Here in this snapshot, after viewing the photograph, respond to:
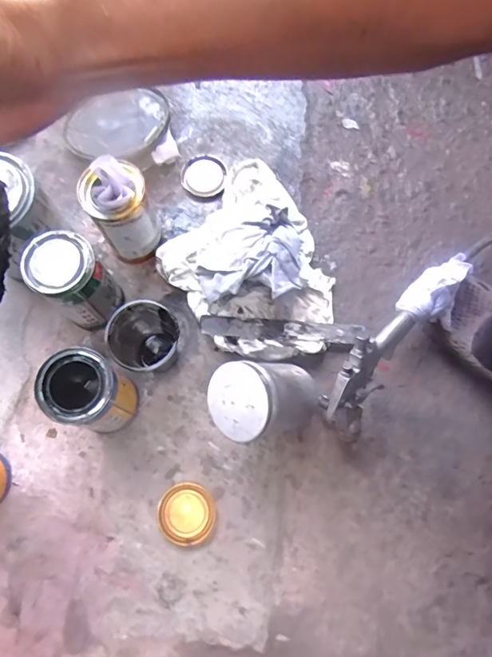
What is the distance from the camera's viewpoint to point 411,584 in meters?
0.520

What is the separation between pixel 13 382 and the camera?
570mm

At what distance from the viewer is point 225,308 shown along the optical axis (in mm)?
567

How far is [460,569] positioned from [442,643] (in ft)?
0.263

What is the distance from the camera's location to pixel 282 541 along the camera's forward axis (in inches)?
20.59

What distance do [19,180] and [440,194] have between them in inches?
21.49

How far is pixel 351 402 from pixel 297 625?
25.4 cm

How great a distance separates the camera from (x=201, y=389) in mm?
565

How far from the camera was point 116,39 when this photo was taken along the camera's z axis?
0.717ft

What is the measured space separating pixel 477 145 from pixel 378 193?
0.589 feet

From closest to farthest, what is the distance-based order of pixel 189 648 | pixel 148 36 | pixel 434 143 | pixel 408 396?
1. pixel 148 36
2. pixel 189 648
3. pixel 408 396
4. pixel 434 143

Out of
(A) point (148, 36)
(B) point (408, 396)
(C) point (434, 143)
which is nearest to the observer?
(A) point (148, 36)

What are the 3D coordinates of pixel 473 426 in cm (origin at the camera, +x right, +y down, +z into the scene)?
(28.6, 12.3, 57.5)

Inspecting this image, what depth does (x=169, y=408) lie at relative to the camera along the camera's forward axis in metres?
0.560

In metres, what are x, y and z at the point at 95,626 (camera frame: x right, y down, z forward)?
(-0.166, 0.328, 0.503)

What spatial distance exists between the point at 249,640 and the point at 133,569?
14.7 cm

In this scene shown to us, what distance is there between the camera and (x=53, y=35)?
212 mm

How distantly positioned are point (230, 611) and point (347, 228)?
497 mm

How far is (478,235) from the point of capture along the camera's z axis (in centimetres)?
63.7

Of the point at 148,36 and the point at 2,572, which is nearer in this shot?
the point at 148,36

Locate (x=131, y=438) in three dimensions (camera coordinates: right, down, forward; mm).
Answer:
(-138, 132, 548)

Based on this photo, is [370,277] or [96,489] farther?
[370,277]
